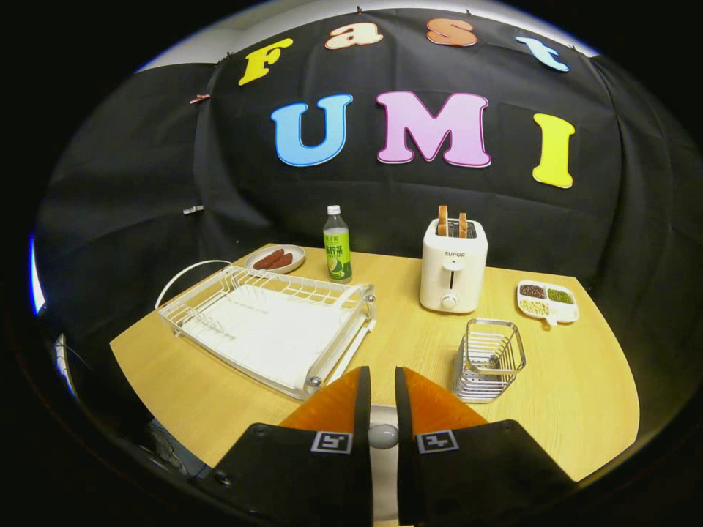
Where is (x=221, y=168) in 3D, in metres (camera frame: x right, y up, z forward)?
(-0.594, 0.482, 0.876)

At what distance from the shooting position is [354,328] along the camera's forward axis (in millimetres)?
417

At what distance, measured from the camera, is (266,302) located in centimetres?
53.5

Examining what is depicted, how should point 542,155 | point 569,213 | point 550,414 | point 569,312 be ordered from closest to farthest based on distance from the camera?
point 550,414, point 569,312, point 542,155, point 569,213

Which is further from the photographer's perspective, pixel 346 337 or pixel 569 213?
pixel 569 213

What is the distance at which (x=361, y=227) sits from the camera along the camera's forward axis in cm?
80.3

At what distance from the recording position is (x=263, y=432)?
64 mm

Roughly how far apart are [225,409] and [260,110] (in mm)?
1050

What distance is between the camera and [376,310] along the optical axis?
0.488 meters

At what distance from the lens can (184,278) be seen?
0.902 m

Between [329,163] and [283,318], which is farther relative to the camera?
[329,163]

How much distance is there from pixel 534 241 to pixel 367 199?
0.584 m

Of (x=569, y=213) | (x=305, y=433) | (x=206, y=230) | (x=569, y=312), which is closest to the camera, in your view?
(x=305, y=433)

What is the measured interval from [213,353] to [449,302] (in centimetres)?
46.0

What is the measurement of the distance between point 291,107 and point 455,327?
92.8 centimetres

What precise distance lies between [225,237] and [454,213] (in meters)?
0.981

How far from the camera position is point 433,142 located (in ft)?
1.953

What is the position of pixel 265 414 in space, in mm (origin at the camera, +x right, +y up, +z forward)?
(-134, -242, 261)

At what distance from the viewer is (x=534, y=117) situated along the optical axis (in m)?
0.435

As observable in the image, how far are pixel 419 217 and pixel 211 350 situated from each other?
69.0 cm

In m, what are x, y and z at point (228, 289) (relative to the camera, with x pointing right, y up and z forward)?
(-0.346, -0.077, 0.602)

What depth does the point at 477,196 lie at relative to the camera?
633 mm

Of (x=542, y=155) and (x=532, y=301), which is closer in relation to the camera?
(x=532, y=301)
